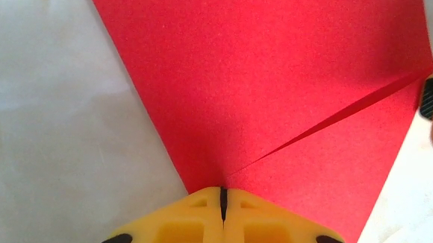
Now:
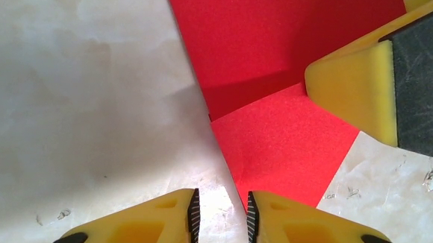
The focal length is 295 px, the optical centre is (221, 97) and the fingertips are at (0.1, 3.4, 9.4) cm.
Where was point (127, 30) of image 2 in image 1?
[24, 87]
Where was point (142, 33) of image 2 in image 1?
[52, 89]
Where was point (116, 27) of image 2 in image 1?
[1, 83]
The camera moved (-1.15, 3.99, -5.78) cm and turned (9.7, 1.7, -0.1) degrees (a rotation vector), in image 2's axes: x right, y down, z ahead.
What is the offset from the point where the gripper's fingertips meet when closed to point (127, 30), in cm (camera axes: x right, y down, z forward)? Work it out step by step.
In image 1: (24, 87)
Lens distortion: small
Corrected for the turn = (24, 87) rotated by (-9.7, -1.7, 0.1) degrees = (9, 137)
Shift in x = 9 - 127 = -118 px
Pixels from centre = 9 - 221 = -212 px
Depth = (focal length · move right - pixels from centre · move ahead) / shift = (295 · (-1.15) - (-212) · (-5.78)) / (-118) = (-339.25 - 1225.36) / (-118) = -1564.61 / (-118) = 13.3 cm
Right of the camera = (x - centre x) · depth / focal length = (127 - 221) · 13.3 / 295 = -4.2 cm
Down from the camera = (y - centre y) · depth / focal length = (30 - 97) · 13.3 / 295 = -3.0 cm
From the fingertips = (right, down, depth) - fingertips = (-4.2, -3.0, 13.3) - (0.1, 3.4, 9.4) = (-4.3, -6.4, 3.9) cm
Would the fingertips close on that exact spot? no
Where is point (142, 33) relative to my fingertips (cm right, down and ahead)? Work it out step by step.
In image 1: (52, 89)
Lens distortion: small
Corrected for the turn = (52, 89) rotated by (-9.7, -1.7, 0.1) degrees = (38, 139)
Shift in y = 139 - 33 = 106 px
Pixels from centre = 139 - 97 = 42 px
Depth = (focal length · move down - pixels from centre · move ahead) / shift = (295 · 3.99 - 42 · (-5.78)) / 106 = (1177.05 - (-242.76)) / 106 = 1419.81 / 106 = 13.4 cm
Right of the camera = (x - centre x) · depth / focal length = (142 - 221) · 13.4 / 295 = -3.6 cm
Down from the camera = (y - centre y) · depth / focal length = (33 - 97) · 13.4 / 295 = -2.9 cm
From the fingertips = (right, down, depth) - fingertips = (-3.6, -2.9, 13.4) - (0.1, 3.4, 9.4) = (-3.7, -6.3, 4.0) cm
Would the fingertips close on that exact spot? no
